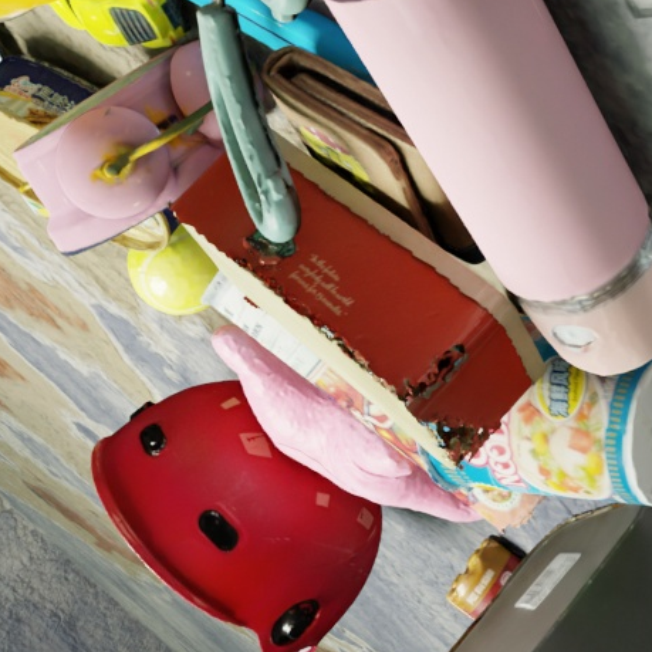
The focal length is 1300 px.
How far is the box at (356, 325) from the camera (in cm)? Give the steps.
Edges: (215, 160), (506, 413)
Physical size across the view ~ 17.2 cm
Size in the image = sqrt((506 - 215)**2 + (413 - 160)**2) = 386 px
Distance = focal length * physical size / size in the image = 1300 * 17.2 / 386 = 57.9 cm
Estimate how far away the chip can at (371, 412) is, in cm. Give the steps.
Edges: (204, 288), (527, 521)
Physical size across the view ~ 22.3 cm
Size in the image = sqrt((527 - 204)**2 + (521 - 288)**2) = 398 px
Distance = focal length * physical size / size in the image = 1300 * 22.3 / 398 = 72.8 cm
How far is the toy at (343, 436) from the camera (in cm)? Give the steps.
Edges: (215, 330), (467, 522)
Physical size across the view ~ 20.5 cm
Size in the image = sqrt((467 - 215)**2 + (522 - 330)**2) = 317 px
Distance = focal length * physical size / size in the image = 1300 * 20.5 / 317 = 84.1 cm
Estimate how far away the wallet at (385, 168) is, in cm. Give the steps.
Edges: (267, 58), (483, 261)
Physical size across the view ~ 12.9 cm
Size in the image = sqrt((483 - 267)**2 + (261 - 58)**2) = 296 px
Distance = focal length * physical size / size in the image = 1300 * 12.9 / 296 = 56.7 cm
